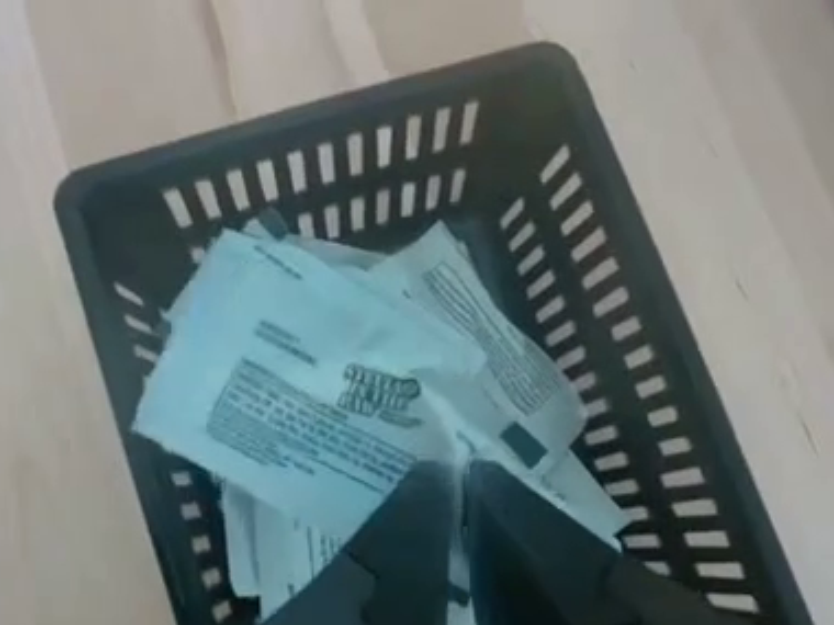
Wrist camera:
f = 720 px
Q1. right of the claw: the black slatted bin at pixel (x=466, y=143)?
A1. yep

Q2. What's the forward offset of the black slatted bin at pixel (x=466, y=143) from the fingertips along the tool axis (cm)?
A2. 8.7 cm

